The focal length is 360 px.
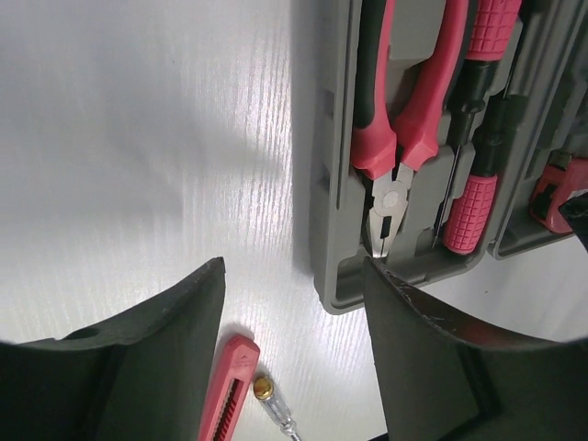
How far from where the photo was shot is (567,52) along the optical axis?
0.174 m

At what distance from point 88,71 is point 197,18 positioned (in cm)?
4.1

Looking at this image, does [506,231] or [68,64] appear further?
[506,231]

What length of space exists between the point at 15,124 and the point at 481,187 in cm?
20.7

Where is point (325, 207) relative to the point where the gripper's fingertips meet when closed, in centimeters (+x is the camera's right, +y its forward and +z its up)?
(1.6, 1.8, 2.7)

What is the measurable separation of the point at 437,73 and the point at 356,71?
0.042 meters

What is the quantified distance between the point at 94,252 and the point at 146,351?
96mm

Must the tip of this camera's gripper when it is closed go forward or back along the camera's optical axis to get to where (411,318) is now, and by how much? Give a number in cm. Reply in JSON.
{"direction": "back", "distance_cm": 5.9}

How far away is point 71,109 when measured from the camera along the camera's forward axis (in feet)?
0.411

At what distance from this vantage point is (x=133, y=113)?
0.134 metres

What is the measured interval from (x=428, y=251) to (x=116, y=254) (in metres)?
0.179

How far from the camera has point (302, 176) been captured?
0.177 metres

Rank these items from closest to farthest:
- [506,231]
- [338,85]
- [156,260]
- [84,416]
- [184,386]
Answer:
1. [84,416]
2. [184,386]
3. [338,85]
4. [156,260]
5. [506,231]

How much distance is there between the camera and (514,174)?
204 millimetres

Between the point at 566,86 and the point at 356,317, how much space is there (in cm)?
18.3

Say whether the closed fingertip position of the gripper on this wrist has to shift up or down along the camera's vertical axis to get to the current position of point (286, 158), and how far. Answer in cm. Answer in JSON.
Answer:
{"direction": "up", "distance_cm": 5.0}

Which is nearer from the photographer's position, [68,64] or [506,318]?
[68,64]

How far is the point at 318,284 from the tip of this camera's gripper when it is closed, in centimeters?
5.4

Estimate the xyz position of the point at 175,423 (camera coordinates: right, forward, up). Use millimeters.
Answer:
(-31, 95, -50)

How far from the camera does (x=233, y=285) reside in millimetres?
194

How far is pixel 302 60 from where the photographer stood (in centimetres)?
14.9

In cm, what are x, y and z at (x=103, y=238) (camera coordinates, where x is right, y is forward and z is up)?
(-7.9, 15.3, -0.4)

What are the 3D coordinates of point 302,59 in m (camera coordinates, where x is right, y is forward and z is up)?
(0.003, 0.148, 0.069)

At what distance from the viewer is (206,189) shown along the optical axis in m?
0.160

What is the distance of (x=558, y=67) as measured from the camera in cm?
17.6

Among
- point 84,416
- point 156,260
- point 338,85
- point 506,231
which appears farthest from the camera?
point 506,231

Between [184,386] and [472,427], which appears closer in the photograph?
[472,427]
